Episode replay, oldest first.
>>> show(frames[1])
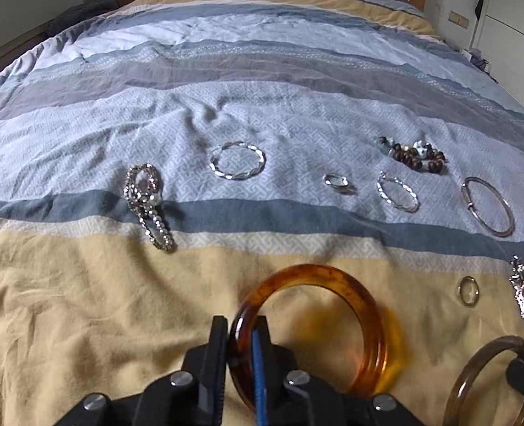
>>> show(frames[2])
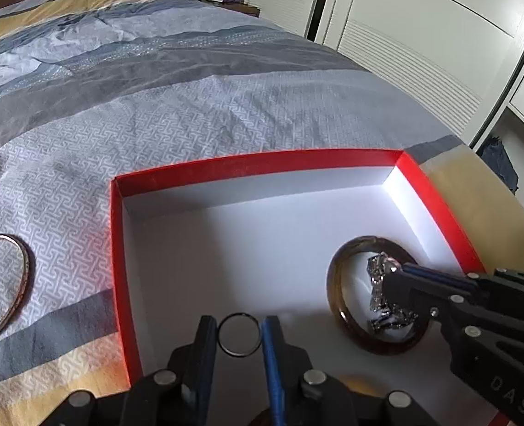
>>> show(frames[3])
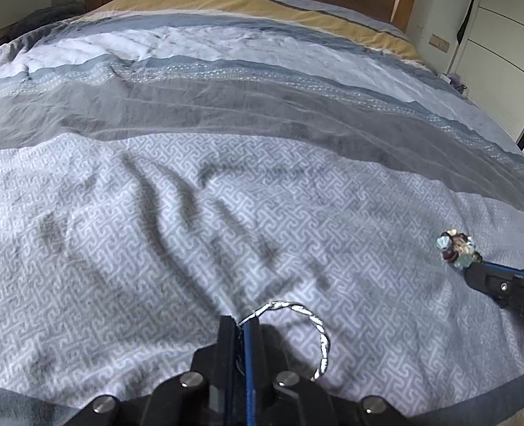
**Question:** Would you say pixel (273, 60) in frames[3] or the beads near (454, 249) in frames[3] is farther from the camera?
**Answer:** Pixel (273, 60) in frames[3].

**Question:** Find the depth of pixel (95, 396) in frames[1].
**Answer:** ~57 mm.

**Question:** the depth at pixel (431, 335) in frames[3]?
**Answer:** ~121 mm.

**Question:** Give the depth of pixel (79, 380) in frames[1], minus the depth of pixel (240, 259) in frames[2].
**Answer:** -57 mm.

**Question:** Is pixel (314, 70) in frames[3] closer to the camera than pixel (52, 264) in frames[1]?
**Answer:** No.

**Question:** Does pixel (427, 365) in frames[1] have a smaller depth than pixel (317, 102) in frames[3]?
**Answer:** Yes.

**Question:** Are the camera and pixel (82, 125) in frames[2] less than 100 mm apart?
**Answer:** No.

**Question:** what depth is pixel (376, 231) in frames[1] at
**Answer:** ~174 mm.

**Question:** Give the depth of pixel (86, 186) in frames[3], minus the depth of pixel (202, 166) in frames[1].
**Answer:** -58 mm.

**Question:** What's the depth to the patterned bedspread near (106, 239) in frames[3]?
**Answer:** ~121 mm.

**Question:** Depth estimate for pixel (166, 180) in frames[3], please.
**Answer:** ~157 mm.

